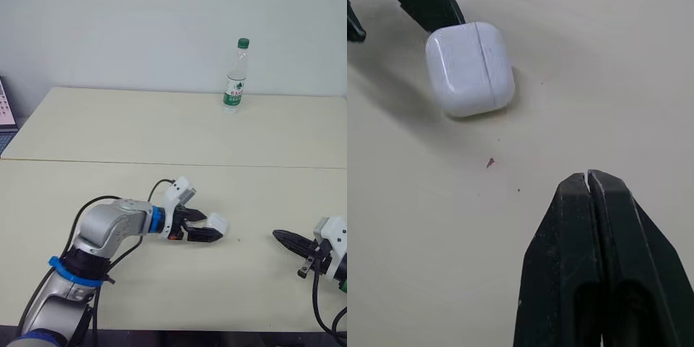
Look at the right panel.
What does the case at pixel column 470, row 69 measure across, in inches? I'd say 1.8 in.
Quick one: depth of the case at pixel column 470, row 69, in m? Somewhere near 0.181 m.
